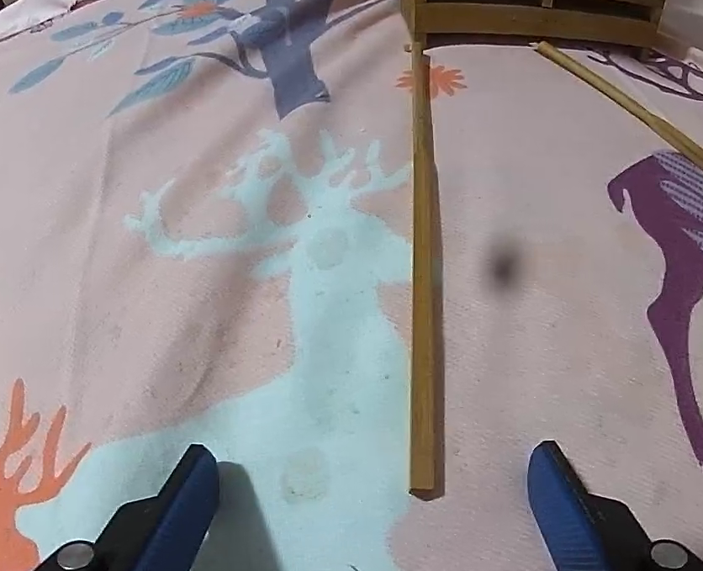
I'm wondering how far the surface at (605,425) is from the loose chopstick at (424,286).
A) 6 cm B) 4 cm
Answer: A
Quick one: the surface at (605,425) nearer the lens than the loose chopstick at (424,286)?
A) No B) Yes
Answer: B
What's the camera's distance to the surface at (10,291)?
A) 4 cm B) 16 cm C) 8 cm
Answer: B
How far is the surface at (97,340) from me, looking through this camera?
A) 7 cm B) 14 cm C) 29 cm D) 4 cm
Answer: B
